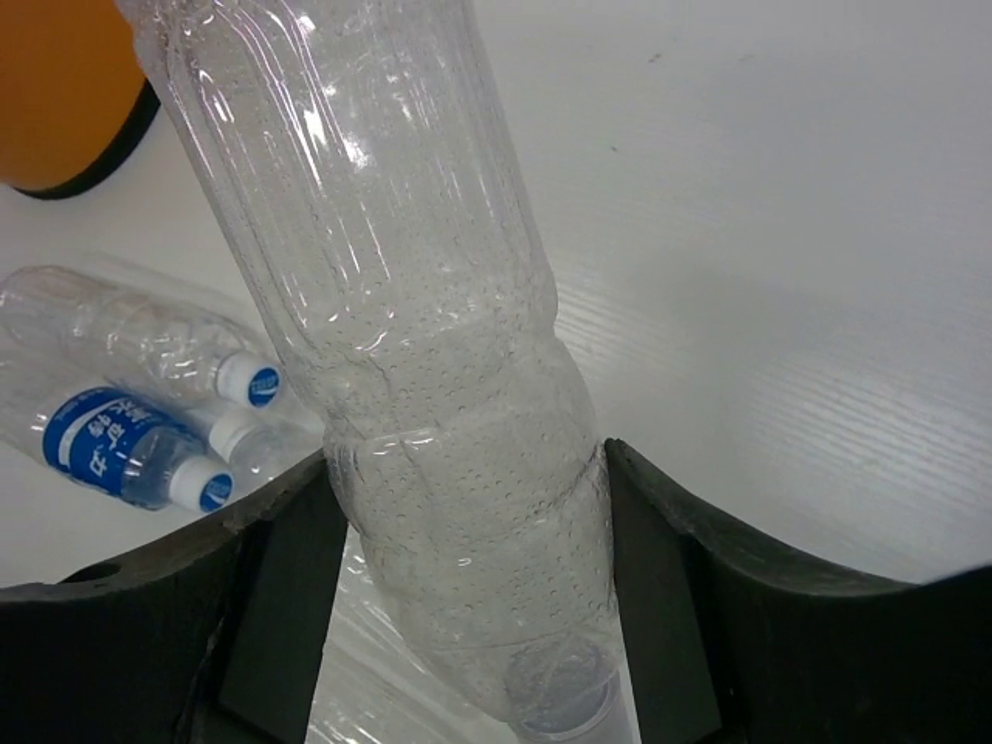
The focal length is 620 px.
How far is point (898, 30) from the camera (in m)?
0.27
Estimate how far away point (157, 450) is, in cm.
36.2
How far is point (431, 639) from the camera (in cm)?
14.1
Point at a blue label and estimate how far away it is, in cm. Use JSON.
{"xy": [90, 437], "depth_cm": 35.9}
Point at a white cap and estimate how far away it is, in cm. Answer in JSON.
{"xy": [202, 484], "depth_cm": 35.3}
